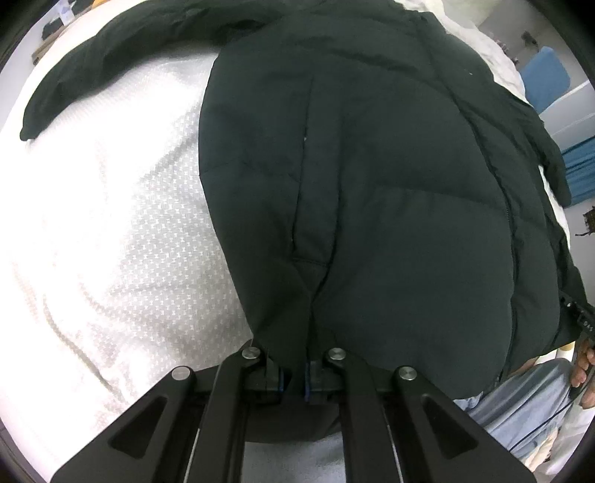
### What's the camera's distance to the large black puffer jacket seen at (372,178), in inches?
Somewhere near 4.9 inches.

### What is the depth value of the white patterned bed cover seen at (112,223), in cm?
It's roughly 14.0 centimeters from the lens.

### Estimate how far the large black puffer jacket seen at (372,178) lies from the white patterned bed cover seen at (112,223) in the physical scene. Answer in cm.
19.3 centimeters or so.

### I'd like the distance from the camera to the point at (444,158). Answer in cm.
About 13.5 centimeters.

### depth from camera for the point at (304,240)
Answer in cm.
The point at (304,240) sits about 11.5 centimeters away.

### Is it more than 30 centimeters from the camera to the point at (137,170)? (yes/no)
No.

